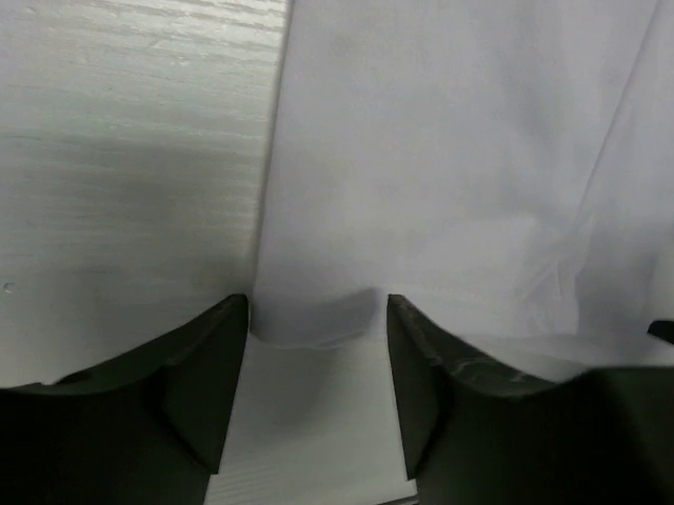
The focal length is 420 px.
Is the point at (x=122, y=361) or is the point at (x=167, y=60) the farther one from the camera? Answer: The point at (x=167, y=60)
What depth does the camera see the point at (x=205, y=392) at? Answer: 4.1 inches
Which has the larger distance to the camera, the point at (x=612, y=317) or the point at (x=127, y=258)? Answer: The point at (x=612, y=317)
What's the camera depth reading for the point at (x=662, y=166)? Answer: 7.9 inches
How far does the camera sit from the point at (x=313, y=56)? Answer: 5.1 inches
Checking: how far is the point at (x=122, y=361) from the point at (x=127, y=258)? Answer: 2.2 inches
